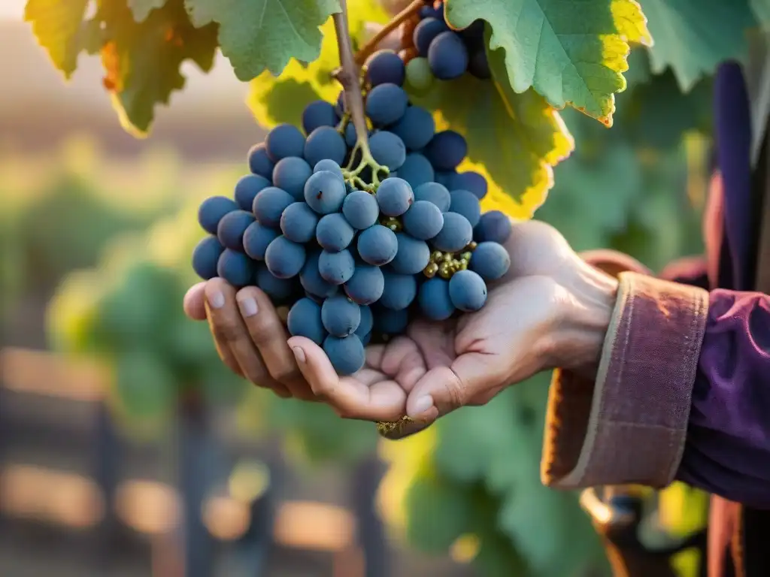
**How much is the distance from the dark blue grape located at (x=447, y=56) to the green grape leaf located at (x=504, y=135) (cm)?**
They're about 4.7 cm apart.

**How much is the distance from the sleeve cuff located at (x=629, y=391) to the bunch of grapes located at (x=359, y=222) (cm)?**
They're about 14.9 cm apart.

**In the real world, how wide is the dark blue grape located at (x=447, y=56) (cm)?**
Close to 1.5 cm.

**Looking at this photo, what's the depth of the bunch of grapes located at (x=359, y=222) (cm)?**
Maybe 41.5 cm.

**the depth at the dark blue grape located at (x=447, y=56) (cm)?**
44.0 cm, roughly.

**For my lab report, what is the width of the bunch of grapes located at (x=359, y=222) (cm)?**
I'd put it at 12.1 cm.

